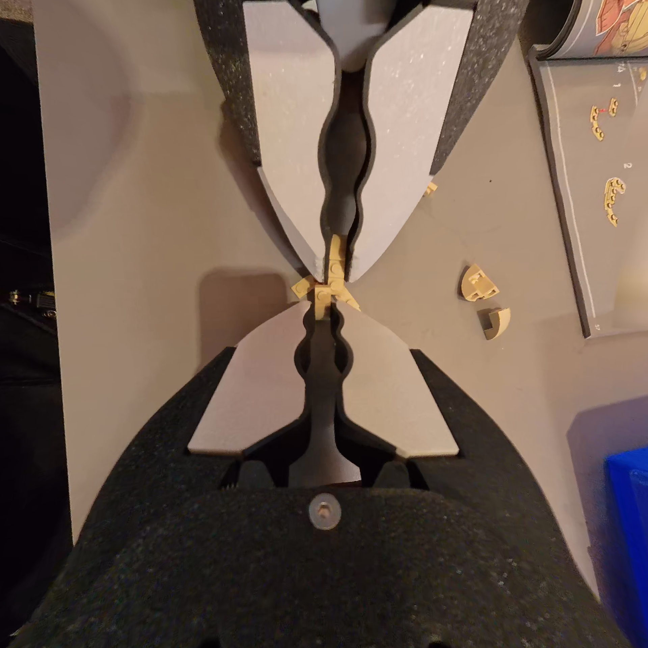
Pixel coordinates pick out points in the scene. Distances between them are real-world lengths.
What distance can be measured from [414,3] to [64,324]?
0.643 feet

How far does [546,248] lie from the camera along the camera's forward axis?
0.572 feet

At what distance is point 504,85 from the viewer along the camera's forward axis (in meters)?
0.182

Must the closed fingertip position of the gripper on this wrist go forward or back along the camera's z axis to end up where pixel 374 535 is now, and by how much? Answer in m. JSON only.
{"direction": "back", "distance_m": 0.097}

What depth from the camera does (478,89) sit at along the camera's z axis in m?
0.085

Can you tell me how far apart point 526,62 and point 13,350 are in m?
0.360

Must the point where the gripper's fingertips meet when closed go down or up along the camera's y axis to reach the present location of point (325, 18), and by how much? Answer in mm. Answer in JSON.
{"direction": "up", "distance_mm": 93}

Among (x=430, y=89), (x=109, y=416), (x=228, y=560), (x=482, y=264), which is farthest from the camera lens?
(x=482, y=264)

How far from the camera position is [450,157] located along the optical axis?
0.567ft

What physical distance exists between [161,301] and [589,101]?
300 mm

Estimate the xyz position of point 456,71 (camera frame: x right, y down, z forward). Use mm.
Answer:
(40, -77, 82)

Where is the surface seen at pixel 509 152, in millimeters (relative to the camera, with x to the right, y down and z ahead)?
(121, -112, 178)

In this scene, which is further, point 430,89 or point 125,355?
point 125,355

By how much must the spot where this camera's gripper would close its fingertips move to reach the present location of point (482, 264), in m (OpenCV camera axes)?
(0.099, -0.027, 0.025)

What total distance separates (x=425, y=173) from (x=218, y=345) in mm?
126

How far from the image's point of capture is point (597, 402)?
16.9 cm

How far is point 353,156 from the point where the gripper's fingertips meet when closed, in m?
0.097

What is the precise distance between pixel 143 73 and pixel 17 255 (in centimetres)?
12.5

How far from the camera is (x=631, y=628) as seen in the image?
0.158m

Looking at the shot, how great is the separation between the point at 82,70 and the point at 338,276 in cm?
18.7

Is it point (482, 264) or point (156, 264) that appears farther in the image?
point (482, 264)

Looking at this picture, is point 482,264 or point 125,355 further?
point 482,264

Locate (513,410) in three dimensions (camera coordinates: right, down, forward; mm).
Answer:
(114, 52, 163)

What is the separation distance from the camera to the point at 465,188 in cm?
17.2

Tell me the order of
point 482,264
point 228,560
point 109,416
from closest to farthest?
point 228,560
point 109,416
point 482,264

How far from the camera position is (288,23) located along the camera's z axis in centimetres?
7.8

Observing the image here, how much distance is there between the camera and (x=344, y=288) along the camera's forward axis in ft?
0.499
